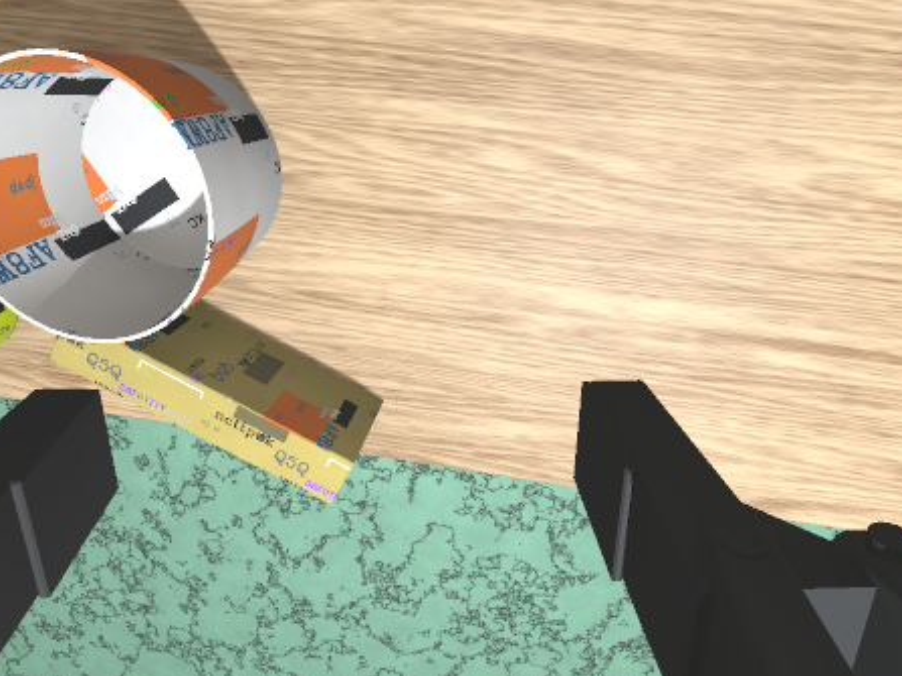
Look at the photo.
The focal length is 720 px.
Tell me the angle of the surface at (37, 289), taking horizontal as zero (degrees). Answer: About 88 deg
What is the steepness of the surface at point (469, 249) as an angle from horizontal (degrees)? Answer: About 0 deg
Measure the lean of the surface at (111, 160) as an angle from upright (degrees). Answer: About 90 deg
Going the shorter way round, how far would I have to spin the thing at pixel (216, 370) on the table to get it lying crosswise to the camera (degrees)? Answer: About 28 deg
